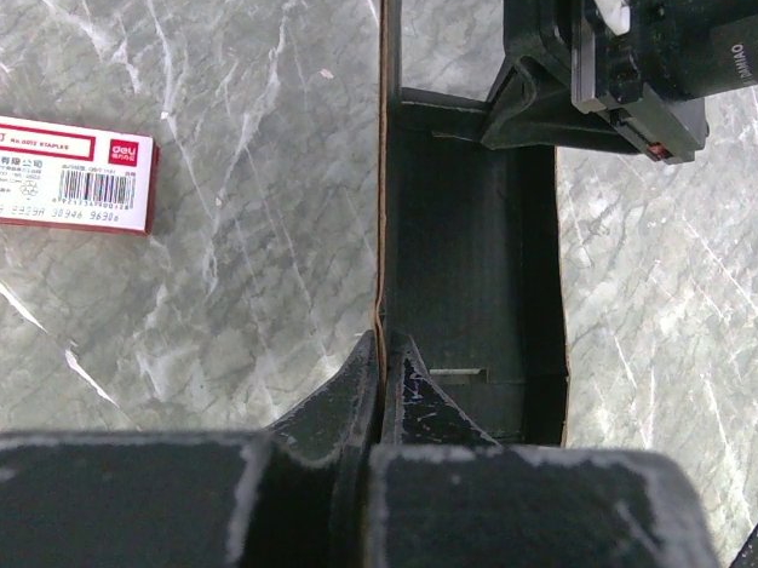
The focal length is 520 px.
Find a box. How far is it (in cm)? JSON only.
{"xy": [27, 173], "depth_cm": 19.2}
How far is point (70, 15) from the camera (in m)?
0.214
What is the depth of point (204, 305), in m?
0.222
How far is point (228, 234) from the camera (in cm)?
22.7
